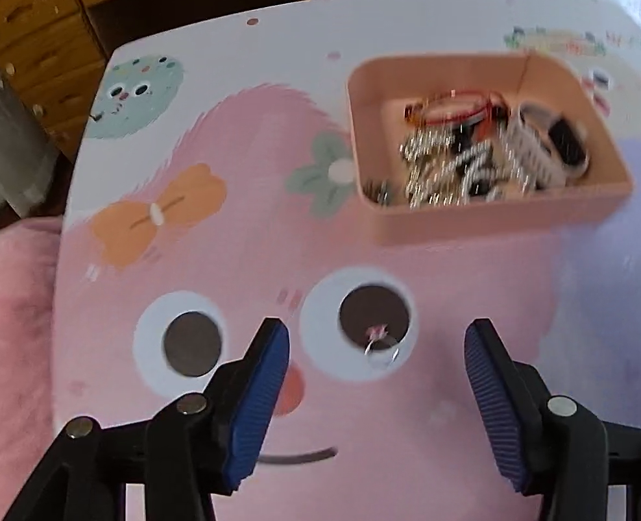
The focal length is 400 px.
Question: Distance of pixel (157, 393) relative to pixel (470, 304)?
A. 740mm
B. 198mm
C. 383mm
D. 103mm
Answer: B.

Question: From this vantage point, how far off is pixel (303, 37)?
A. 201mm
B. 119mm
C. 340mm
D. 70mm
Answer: C.

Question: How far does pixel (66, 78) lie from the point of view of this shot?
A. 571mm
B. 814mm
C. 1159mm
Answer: B.

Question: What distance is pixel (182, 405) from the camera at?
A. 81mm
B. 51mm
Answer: A.

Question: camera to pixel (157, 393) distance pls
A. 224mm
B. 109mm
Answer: A.

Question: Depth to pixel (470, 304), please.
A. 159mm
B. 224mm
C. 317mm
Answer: B.

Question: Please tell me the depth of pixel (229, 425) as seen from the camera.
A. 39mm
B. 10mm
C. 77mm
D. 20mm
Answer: C.

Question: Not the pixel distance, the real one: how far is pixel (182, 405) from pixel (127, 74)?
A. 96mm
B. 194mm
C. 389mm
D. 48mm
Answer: C.

